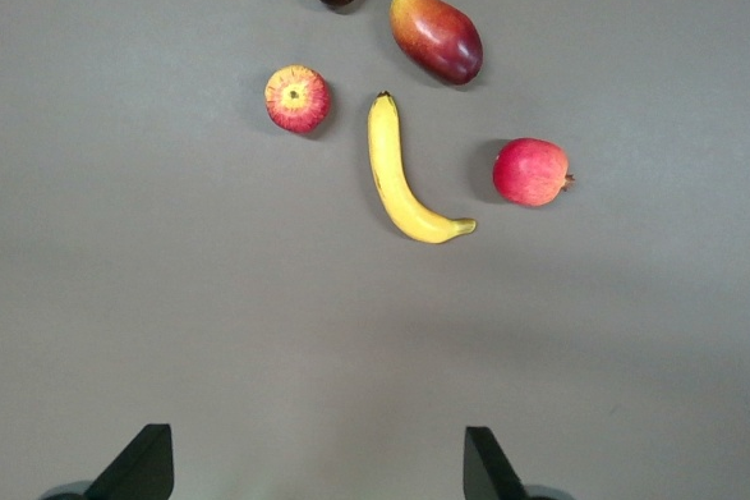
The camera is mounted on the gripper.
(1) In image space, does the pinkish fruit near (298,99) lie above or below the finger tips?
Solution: above
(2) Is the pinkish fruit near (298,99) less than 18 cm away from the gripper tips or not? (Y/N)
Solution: N
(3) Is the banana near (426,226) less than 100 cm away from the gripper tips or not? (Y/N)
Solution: Y
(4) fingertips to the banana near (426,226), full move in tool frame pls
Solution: right 9.9 cm; up 7.0 cm; forward 41.9 cm
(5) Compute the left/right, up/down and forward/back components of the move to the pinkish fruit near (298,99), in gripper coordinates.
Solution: left 4.4 cm; up 20.6 cm; forward 38.0 cm
